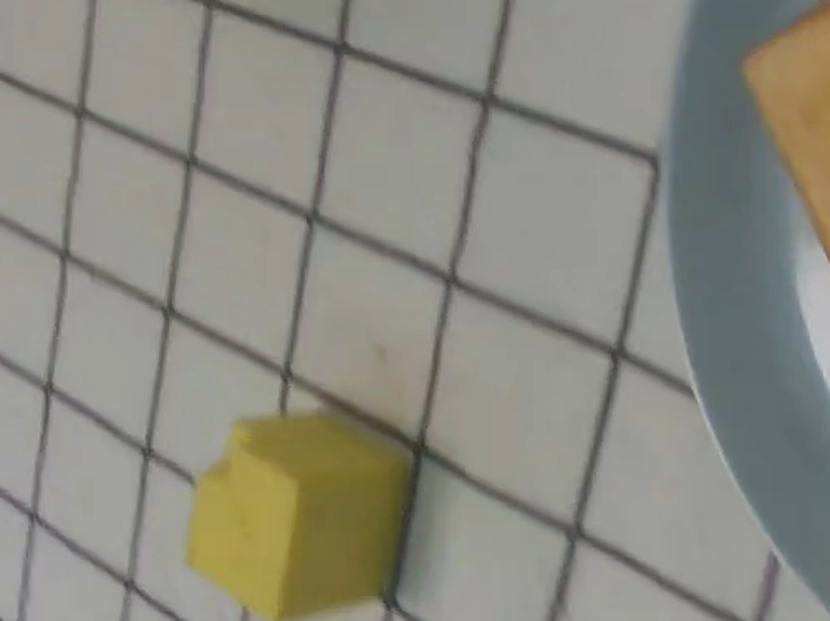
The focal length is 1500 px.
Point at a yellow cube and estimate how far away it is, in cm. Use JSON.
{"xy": [297, 507], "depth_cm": 33.8}
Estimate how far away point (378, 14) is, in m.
0.353
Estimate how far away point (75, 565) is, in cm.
45.3
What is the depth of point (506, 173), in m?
0.333
